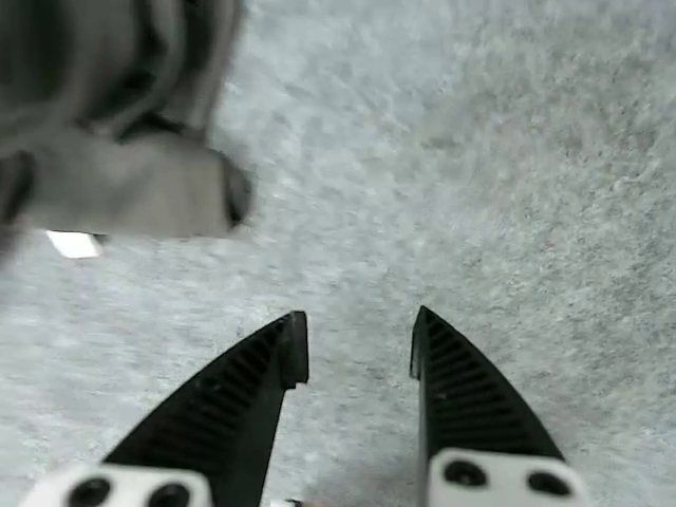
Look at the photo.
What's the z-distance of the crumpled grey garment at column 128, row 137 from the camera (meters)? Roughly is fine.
It's roughly 0.16 meters from the lens.
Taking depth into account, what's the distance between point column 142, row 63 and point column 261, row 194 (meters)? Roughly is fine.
My estimate is 0.06 meters.
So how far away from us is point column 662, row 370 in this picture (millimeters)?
Approximately 225 millimeters.
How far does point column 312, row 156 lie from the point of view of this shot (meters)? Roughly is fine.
The depth is 0.18 meters.
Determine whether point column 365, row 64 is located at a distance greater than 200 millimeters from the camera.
No.
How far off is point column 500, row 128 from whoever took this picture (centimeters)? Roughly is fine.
Maybe 17 centimeters.
